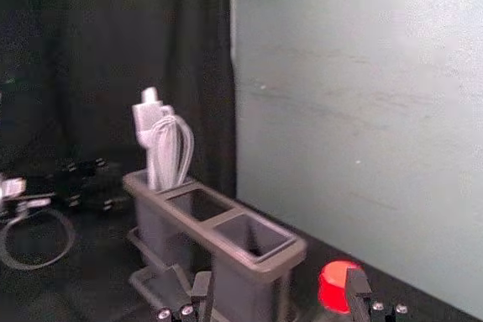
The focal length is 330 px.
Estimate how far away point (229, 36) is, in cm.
97.0
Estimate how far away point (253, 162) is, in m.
1.065
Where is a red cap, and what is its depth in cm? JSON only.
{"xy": [334, 285], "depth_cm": 22.9}
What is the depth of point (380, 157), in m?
0.772
